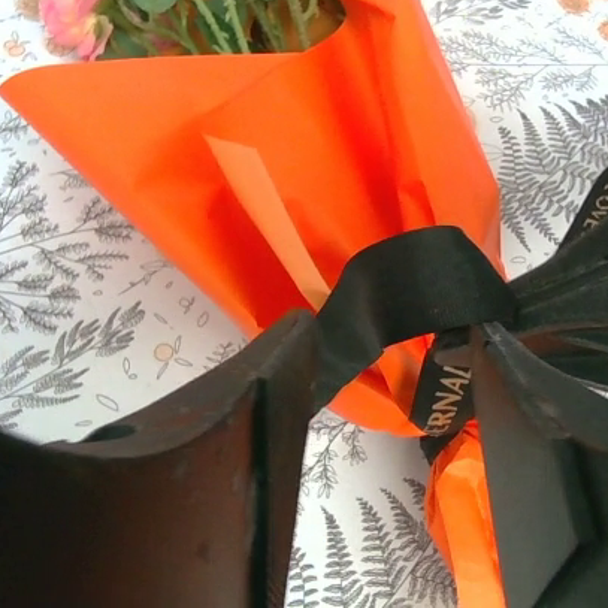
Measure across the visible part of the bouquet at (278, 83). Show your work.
Real size ~ 19.7 cm
Opposite edges: (50, 143), (436, 42)
Apparent size = sqrt((436 - 50)**2 + (143 - 42)**2) = 399 px
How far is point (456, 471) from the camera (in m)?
0.249
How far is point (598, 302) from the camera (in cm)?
14.5
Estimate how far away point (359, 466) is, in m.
0.296
